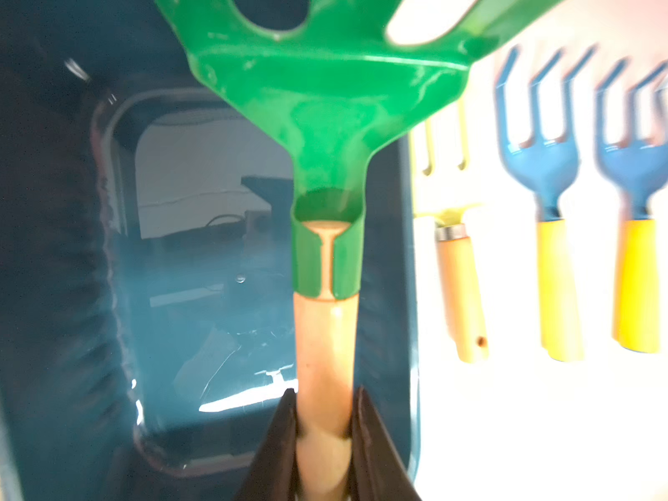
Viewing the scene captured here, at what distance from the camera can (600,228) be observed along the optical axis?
9.66 inches

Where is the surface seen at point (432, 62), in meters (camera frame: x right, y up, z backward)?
(0.023, 0.041, -0.066)

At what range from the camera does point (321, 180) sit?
0.072m

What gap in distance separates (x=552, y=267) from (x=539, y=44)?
15.7 centimetres

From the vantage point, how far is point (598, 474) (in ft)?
0.882

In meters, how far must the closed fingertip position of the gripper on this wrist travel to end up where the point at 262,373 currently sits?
0.096

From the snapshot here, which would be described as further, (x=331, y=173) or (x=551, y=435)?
(x=551, y=435)

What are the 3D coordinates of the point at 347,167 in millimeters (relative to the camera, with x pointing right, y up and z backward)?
(4, 20, -73)

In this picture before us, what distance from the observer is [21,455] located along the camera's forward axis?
0.097m

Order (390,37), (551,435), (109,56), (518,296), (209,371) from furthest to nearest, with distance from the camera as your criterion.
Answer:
(551,435) → (518,296) → (209,371) → (109,56) → (390,37)

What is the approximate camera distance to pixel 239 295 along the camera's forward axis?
17.1 cm

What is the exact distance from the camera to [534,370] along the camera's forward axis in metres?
0.240

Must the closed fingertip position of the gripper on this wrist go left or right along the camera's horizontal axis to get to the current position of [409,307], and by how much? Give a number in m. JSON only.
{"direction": "right", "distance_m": 0.039}

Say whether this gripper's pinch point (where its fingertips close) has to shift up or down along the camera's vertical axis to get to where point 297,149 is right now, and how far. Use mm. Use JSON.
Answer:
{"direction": "up", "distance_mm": 74}

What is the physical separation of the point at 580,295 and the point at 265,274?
0.856 feet

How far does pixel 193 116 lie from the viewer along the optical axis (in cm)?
15.5

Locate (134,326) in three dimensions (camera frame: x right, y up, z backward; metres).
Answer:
(-0.116, -0.041, -0.157)

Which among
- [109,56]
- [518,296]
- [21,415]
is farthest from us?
[518,296]

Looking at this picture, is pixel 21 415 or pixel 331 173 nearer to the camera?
pixel 331 173

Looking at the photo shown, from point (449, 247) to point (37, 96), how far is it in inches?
8.77

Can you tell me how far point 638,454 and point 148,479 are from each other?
16.39 inches

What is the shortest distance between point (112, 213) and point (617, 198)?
0.377 metres

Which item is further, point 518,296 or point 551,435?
point 551,435

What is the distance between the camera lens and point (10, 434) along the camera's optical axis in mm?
95

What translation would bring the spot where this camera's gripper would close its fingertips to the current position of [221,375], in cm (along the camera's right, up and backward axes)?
(-6.6, -2.3, -7.6)

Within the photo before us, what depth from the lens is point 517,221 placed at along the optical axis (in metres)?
0.224
